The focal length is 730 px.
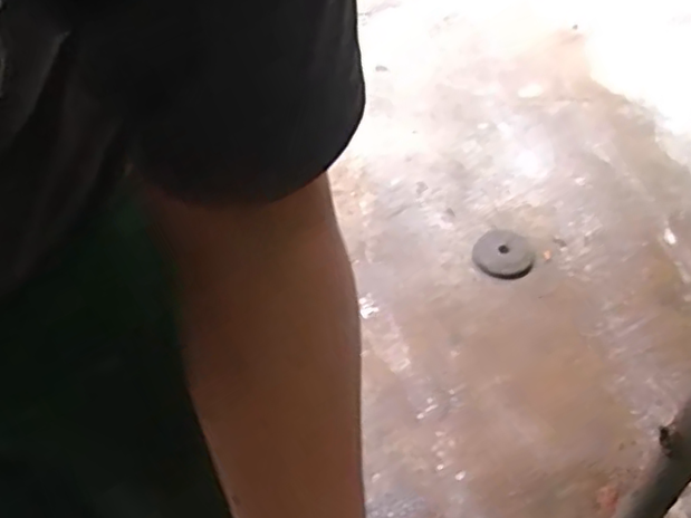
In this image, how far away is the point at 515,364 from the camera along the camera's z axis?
1488 mm

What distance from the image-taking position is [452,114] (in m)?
2.14

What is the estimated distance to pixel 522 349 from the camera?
4.957 feet

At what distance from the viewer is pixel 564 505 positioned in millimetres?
1244

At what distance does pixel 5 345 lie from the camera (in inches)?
20.80

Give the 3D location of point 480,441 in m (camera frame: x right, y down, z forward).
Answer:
(0.264, 0.352, 1.364)

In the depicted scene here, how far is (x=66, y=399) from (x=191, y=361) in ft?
0.74

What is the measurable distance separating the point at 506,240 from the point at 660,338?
424 millimetres

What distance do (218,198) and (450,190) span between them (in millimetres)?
1560

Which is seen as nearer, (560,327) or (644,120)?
(560,327)

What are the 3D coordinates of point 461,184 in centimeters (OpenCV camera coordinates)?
(31.8, -19.5, 193.2)

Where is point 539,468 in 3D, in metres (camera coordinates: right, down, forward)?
(0.367, 0.393, 1.309)

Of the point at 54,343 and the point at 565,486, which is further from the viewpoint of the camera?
the point at 565,486

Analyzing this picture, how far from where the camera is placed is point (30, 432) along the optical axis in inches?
22.22

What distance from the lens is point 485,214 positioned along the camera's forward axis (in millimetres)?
1799

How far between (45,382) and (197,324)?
0.23 metres

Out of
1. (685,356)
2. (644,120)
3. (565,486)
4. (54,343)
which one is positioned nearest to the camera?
(54,343)

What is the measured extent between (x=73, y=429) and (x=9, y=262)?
0.20 metres

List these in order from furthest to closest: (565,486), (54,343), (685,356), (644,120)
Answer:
(644,120) → (685,356) → (565,486) → (54,343)

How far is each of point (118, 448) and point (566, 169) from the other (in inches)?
64.16

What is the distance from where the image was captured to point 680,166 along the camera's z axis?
1937 mm

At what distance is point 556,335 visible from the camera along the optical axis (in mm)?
1533

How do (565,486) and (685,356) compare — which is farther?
(685,356)
